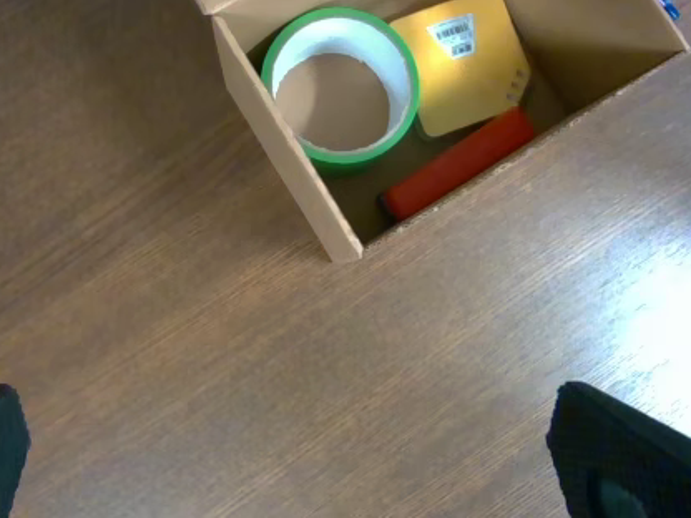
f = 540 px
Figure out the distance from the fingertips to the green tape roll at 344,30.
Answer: Approximately 26.8cm.
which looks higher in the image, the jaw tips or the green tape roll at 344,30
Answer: The green tape roll at 344,30.
